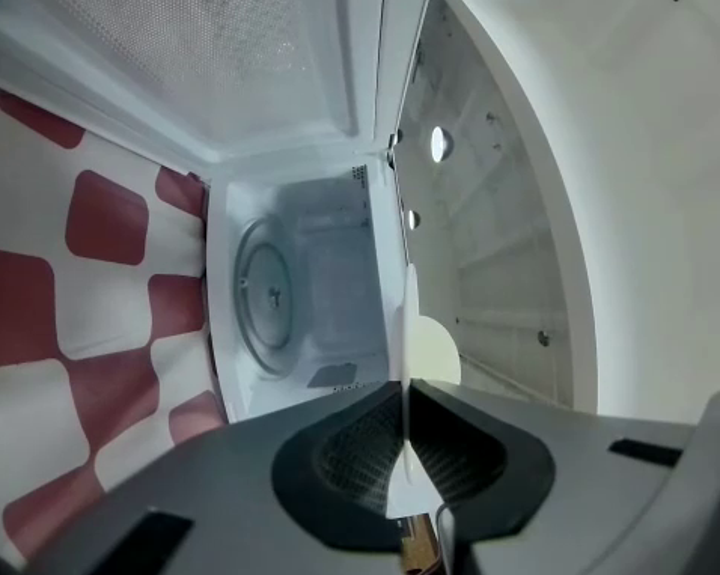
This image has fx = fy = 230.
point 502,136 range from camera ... 2.4 m
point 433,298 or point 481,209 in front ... Point 481,209
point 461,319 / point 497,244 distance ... 2.2 m
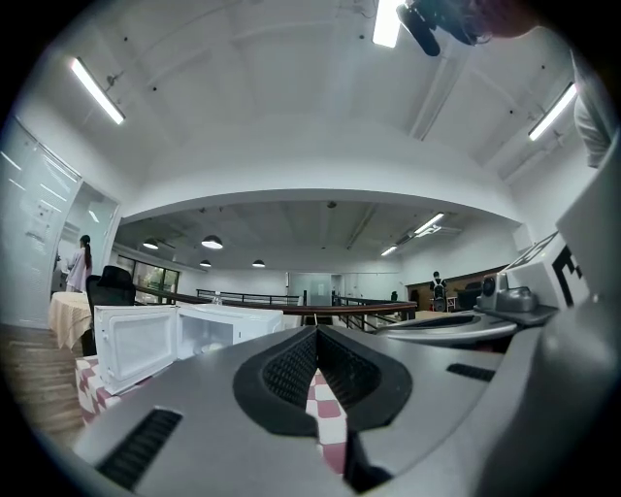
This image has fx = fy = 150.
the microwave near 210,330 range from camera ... 0.7 m
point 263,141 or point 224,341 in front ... Point 224,341
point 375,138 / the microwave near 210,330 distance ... 2.6 m
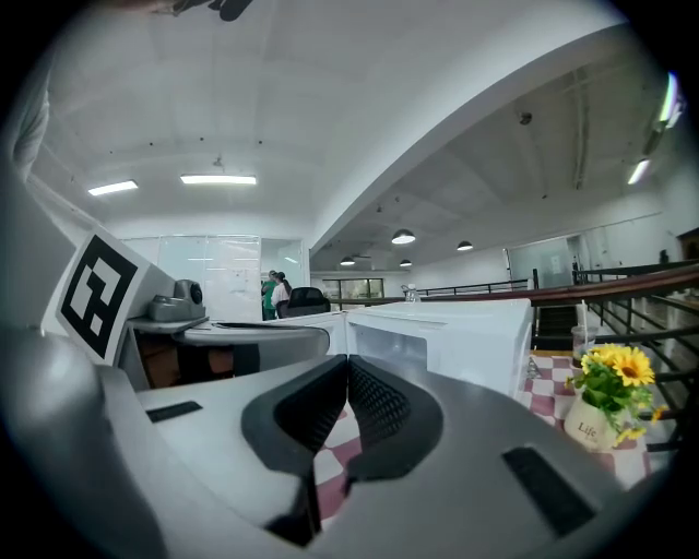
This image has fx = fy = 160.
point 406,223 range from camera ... 4.5 m
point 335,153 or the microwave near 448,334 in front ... The microwave near 448,334
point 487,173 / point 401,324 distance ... 3.9 m
